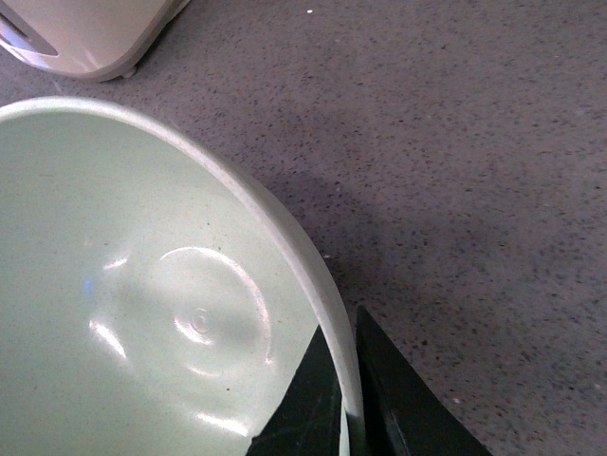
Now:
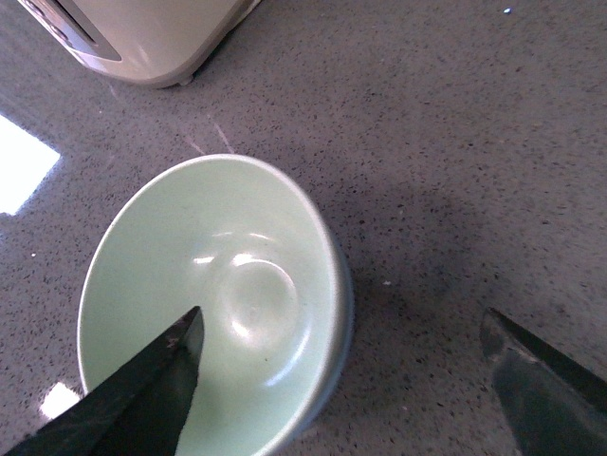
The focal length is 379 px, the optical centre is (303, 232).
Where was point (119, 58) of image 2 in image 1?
[56, 52]
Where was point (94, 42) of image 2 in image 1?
[27, 37]
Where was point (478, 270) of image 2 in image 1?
[409, 238]
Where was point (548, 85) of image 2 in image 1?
[470, 61]
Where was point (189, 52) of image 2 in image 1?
[128, 44]
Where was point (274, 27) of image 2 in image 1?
[214, 15]
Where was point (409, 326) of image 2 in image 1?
[347, 295]
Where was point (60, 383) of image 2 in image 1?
hidden
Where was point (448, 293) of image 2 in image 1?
[382, 261]
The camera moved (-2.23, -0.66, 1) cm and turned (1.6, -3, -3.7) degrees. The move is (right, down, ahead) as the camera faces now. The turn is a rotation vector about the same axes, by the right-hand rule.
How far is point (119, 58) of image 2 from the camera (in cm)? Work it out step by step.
Same point in image 1: (56, 52)
Lens distortion: small
With the camera's turn undone = (56, 52) rotated by (-1.6, 3, 3.7) degrees = (97, 56)
Parallax in x = 97 - 119 = -22 px
Pixels from centre = 97 - 303 = -206 px
Depth = (focal length * move right - pixels from centre * move ahead) / parallax = (379 * (-2.23) - (-206) * 1) / (-22) = (-845.17 - (-206)) / (-22) = -639.17 / (-22) = 29.1 cm
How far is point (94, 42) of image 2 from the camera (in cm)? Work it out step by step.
Same point in image 1: (27, 37)
Lens distortion: small
With the camera's turn undone = (27, 37) rotated by (-1.6, 3, 3.7) degrees = (72, 41)
Parallax in x = 72 - 94 = -22 px
Pixels from centre = 72 - 303 = -231 px
Depth = (focal length * move right - pixels from centre * move ahead) / parallax = (379 * (-2.23) - (-231) * 1) / (-22) = (-845.17 - (-231)) / (-22) = -614.17 / (-22) = 27.9 cm
